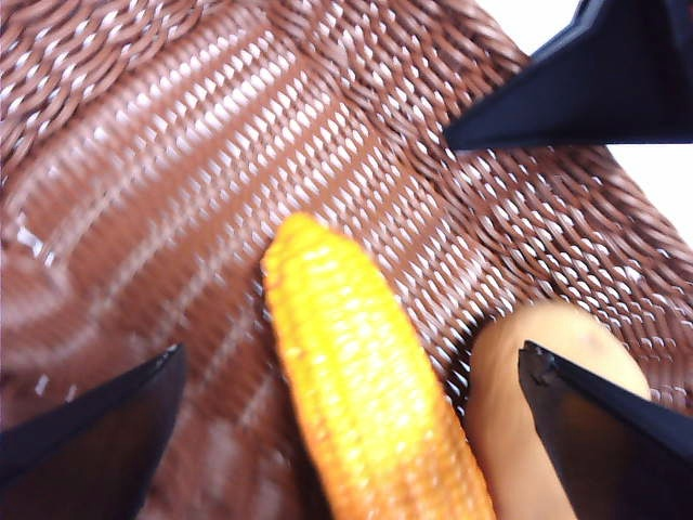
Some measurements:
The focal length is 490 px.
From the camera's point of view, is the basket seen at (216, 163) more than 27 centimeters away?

no

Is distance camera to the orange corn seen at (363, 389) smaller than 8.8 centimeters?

no

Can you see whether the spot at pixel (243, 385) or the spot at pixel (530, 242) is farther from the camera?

the spot at pixel (530, 242)

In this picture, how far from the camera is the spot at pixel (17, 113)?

17.1 centimeters

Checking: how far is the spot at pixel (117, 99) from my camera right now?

19.2 centimeters

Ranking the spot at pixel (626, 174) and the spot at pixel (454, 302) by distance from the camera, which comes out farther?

the spot at pixel (454, 302)

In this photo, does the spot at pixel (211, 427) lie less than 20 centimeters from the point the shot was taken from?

yes

